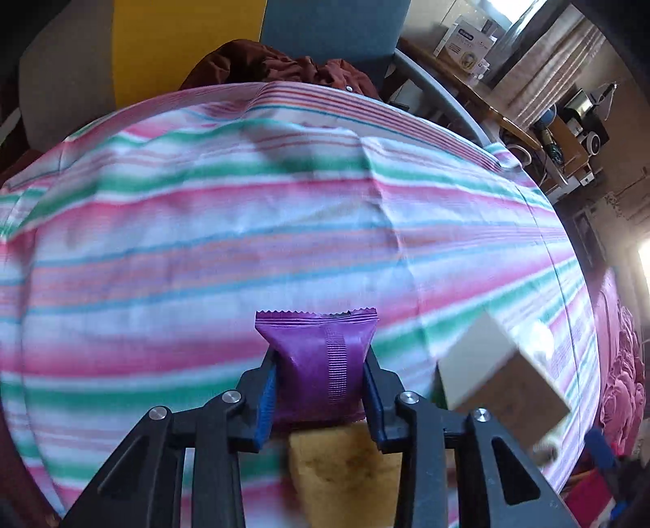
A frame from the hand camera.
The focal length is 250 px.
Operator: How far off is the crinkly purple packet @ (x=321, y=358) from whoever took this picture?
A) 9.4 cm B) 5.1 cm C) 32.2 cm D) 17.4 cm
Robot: A
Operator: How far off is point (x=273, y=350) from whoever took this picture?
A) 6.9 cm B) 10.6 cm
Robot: B
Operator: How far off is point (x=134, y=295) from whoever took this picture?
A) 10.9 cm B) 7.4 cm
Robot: A
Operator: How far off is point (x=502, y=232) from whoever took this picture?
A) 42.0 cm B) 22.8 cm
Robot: B
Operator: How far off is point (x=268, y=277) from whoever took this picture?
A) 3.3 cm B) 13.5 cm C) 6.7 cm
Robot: B
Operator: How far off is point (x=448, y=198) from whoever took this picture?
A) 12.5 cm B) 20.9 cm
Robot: B
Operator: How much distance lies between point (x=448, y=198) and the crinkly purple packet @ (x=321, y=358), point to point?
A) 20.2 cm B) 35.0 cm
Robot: A
